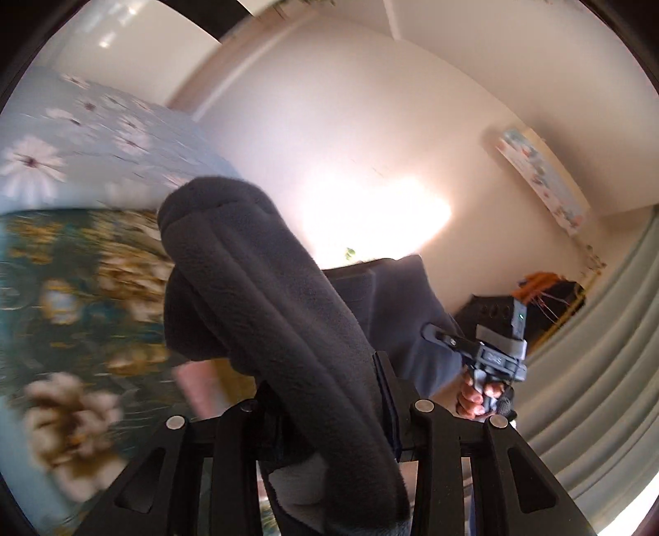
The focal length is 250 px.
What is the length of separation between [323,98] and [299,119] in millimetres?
305

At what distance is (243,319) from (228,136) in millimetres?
2841

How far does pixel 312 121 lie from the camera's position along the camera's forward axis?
1.867 meters

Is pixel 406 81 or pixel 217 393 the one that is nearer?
pixel 217 393

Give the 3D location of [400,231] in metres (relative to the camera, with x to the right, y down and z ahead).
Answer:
(0.494, -0.414, 1.750)

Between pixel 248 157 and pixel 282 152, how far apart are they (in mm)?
378

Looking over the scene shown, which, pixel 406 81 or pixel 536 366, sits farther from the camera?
pixel 406 81

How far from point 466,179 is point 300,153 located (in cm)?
136.6

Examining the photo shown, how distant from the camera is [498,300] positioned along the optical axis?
12.00 inches

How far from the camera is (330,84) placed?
5.837ft

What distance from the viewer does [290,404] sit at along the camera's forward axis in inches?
2.97

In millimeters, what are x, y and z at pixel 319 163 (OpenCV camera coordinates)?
(-106, -1025, 1885)

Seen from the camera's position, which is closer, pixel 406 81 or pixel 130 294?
pixel 130 294

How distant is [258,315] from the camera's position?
0.275 feet

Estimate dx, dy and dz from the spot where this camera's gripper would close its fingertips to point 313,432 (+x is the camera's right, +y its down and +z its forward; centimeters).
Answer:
(-0.6, 1.1, -5.9)

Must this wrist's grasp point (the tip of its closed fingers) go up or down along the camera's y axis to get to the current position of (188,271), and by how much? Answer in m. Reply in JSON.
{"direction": "up", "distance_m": 0.042}

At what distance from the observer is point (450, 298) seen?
1699mm

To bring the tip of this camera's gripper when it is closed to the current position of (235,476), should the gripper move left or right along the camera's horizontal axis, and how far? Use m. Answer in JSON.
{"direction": "left", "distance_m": 0.026}

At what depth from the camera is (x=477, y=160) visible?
1.495 m

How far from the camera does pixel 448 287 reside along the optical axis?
66.73 inches

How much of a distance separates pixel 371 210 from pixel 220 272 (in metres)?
1.835

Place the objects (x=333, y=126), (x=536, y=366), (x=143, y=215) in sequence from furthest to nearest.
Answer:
(x=333, y=126)
(x=536, y=366)
(x=143, y=215)

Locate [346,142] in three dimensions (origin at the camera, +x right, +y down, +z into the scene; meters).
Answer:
(0.114, -1.179, 1.798)

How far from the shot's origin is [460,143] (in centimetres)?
151.8

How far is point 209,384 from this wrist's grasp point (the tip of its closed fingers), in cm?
27.1

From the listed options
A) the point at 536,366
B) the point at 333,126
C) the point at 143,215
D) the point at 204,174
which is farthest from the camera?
the point at 333,126

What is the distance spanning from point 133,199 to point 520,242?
212.6cm
